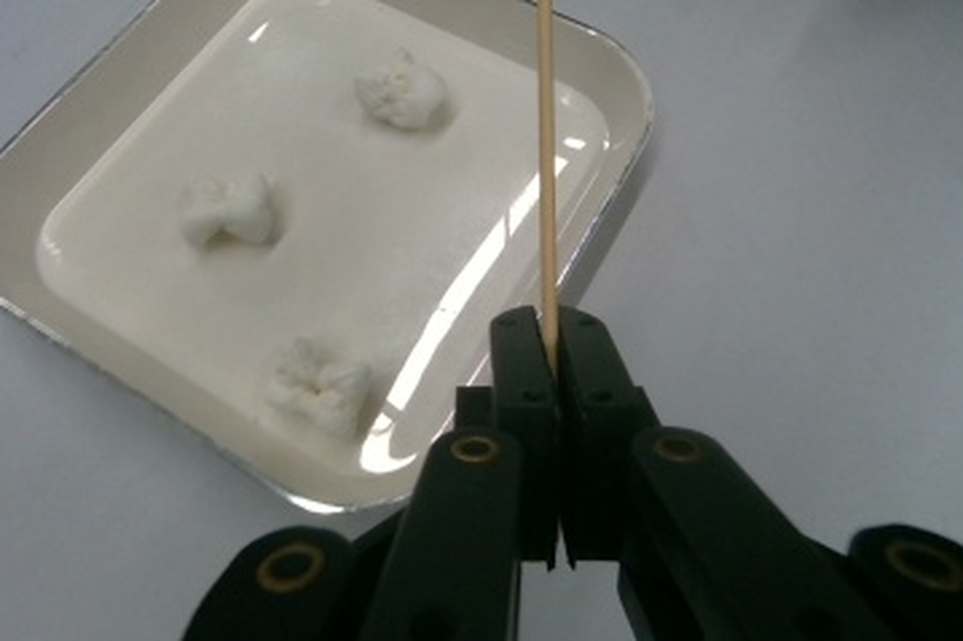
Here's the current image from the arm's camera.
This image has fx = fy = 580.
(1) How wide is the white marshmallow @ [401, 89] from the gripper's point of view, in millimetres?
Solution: Approx. 22 millimetres.
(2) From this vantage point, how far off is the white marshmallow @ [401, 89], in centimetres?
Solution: Approx. 16.9 centimetres.
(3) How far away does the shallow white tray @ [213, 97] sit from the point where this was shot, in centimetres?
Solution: Approx. 18.3 centimetres.
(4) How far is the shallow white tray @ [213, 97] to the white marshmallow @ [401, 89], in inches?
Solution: Approx. 2.5 inches.
